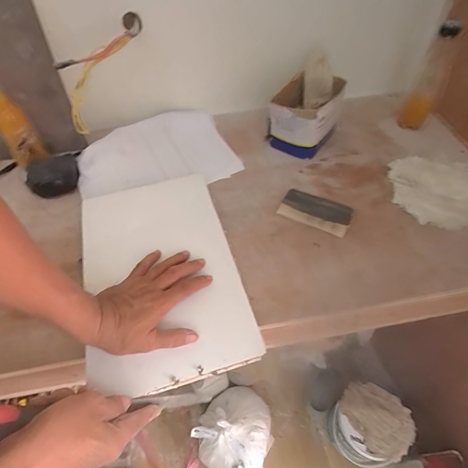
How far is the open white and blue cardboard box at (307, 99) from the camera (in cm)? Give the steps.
Edges: (338, 76), (276, 149)
Actual span ≈ 18.6 cm
Span in the image = sqrt((338 - 276)^2 + (149 - 76)^2) = 96 px
Focal length ≈ 330 px
Distance = focal length * actual span / span in the image = 330 * 18.6 / 96 = 63.9 cm
